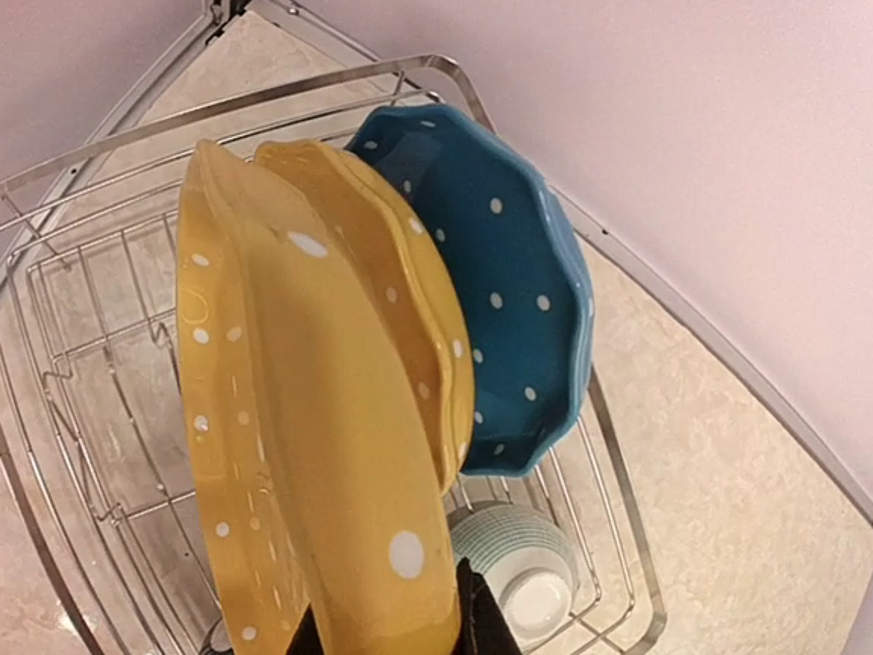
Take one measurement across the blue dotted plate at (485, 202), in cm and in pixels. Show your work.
Physical span ≈ 15.7 cm
Opposite edges: (431, 105), (551, 443)
Span in the image = √((551 - 431)² + (443 - 105)²) = 359 px
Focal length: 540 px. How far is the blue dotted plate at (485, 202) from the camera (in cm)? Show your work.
Distance = focal length · physical span / span in the image = 540 · 15.7 / 359 = 23.6 cm
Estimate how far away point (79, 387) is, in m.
0.32
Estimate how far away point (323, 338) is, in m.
0.07
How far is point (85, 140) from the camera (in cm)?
35.8
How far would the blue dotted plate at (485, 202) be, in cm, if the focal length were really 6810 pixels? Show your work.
Distance = focal length · physical span / span in the image = 6810 · 15.7 / 359 = 297.8 cm
